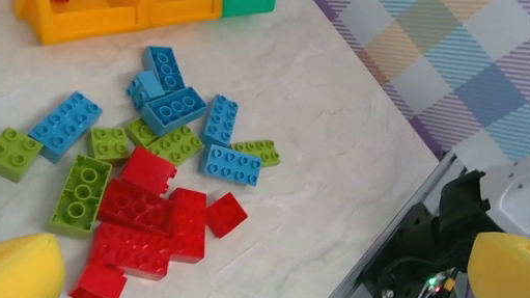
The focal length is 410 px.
Is the lime-green square brick near x=182, y=143's pixel column index in the image lower than the lime green lego near x=9, y=157's?
no
Which is horizontally closer to the left edge of the image, the small blue lego near x=74, y=117 or the lime-green square brick near x=182, y=143?
the small blue lego
